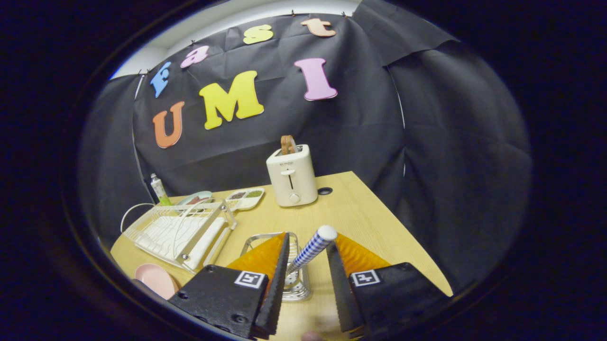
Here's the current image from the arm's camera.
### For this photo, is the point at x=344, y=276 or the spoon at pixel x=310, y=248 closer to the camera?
That's the point at x=344, y=276.

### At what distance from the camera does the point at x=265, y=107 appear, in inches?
Roughly 25.3 in.

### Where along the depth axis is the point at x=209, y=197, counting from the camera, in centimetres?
It's 60.0 cm away.

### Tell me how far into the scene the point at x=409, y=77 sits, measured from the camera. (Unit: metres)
0.452 m from the camera.

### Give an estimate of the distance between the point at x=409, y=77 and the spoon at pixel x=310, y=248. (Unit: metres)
Just about 0.845 m.

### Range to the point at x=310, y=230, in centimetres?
32.0 cm or so.

